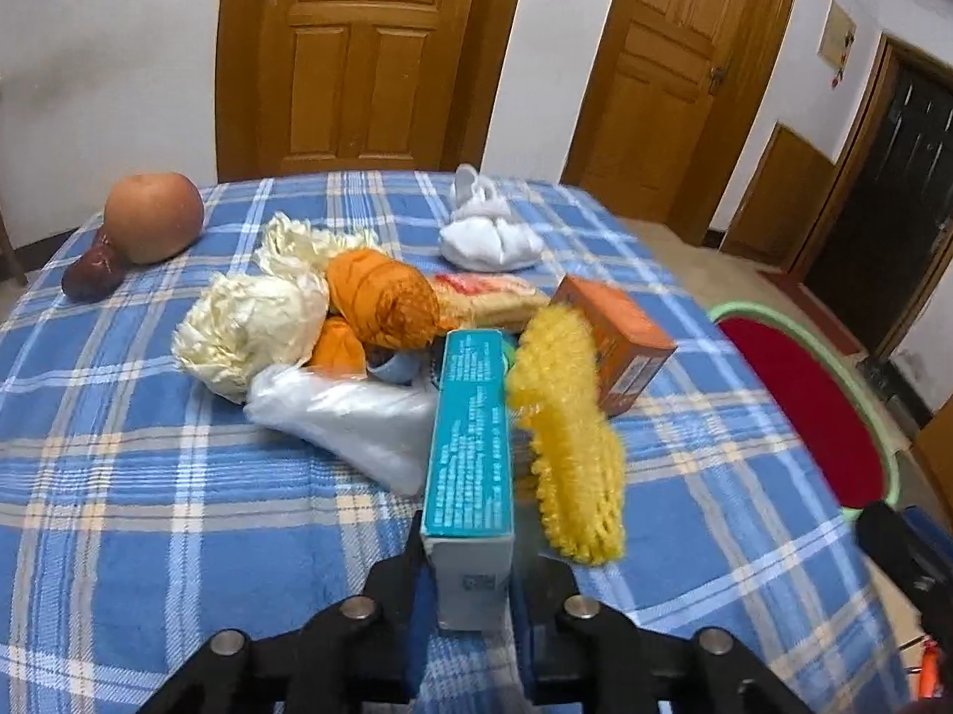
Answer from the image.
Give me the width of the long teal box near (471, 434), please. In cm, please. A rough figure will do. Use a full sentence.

The long teal box near (471, 434) has a width of 2 cm.

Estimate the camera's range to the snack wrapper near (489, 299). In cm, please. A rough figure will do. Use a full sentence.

From where the picture was taken, the snack wrapper near (489, 299) is about 20 cm away.

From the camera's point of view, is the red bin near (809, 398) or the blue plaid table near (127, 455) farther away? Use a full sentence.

Of the blue plaid table near (127, 455) and the red bin near (809, 398), the more distant from the viewpoint is the red bin.

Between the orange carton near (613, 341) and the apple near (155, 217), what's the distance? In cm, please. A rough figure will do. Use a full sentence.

distance from the orange carton near (613, 341) to the apple near (155, 217) is roughly 28 cm

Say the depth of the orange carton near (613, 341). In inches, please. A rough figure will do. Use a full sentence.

Looking through the camera, the orange carton near (613, 341) is about 7 in away.

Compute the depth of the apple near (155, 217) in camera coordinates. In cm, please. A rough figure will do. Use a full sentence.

The apple near (155, 217) appears at a camera distance of 20 cm.

